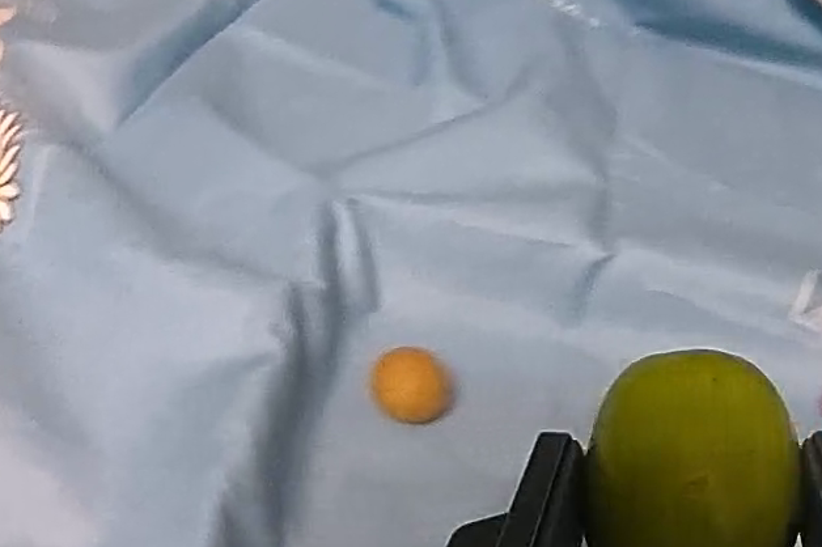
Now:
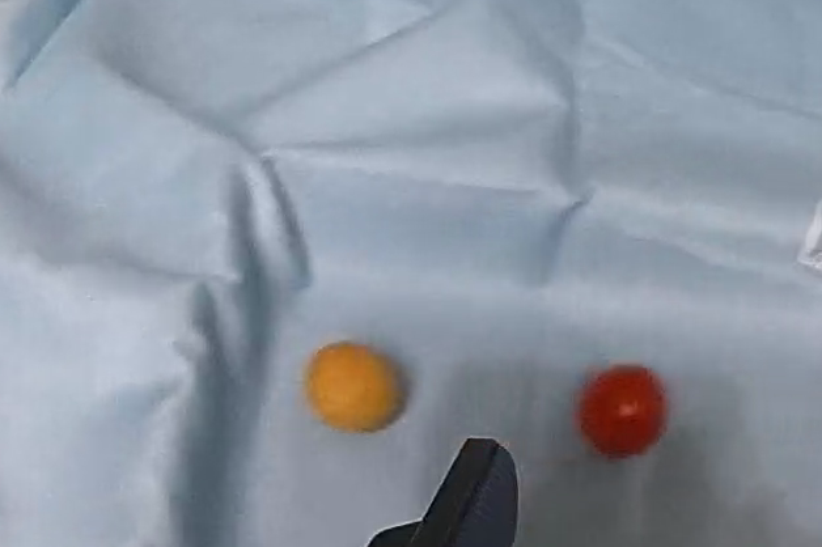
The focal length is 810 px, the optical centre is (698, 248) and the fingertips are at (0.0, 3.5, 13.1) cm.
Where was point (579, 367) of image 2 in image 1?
[600, 388]
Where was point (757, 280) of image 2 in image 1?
[757, 334]
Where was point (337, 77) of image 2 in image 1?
[409, 147]
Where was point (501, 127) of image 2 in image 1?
[546, 195]
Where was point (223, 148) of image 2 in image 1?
[316, 188]
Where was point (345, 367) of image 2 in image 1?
[406, 367]
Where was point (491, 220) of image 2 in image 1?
[534, 265]
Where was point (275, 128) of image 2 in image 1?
[357, 180]
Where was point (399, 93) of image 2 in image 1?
[461, 163]
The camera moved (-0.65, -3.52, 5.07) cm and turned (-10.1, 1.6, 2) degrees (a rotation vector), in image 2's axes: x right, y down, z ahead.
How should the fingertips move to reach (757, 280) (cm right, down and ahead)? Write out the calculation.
Match in image 1: (757, 334)
Lens distortion: small
Without the rotation = (757, 334) rotated by (10.1, -1.6, -2) degrees = (735, 189)
Parallax in y = 189 − 280 = -91 px
Pixels from centre = 189 − 248 = -59 px
Depth = (focal length × move down − pixels from centre × move ahead) / parallax = (810 × (-3.52) − (-59) × 5.07) / (-91) = (-2851.2 − (-299.13)) / (-91) = -2552.07 / (-91) = 28.0 cm
Right of the camera = (x − centre x) × depth / focal length = (757 − 698) × 28.0 / 810 = 2.0 cm
Down from the camera = (y − centre y) × depth / focal length = (280 − 248) × 28.0 / 810 = 1.1 cm
Offset = (right, down, depth) − fingertips = (2.0, 1.1, 28.0) − (0.0, 3.5, 13.1) = (2.0, -2.4, 14.9) cm
Between the fingers? no
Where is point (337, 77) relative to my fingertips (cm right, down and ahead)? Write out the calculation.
Match in image 1: (409, 147)
Lens distortion: too large to triangulate
Estimated depth ≈ 27.0 cm
Right of the camera ≈ -13.2 cm
Down from the camera ≈ -6.2 cm
Offset = (right, down, depth) − fingertips = (-13.2, -6.2, 27.0) − (0.0, 3.5, 13.1) = (-13.2, -9.7, 13.9) cm
Between the fingers? no
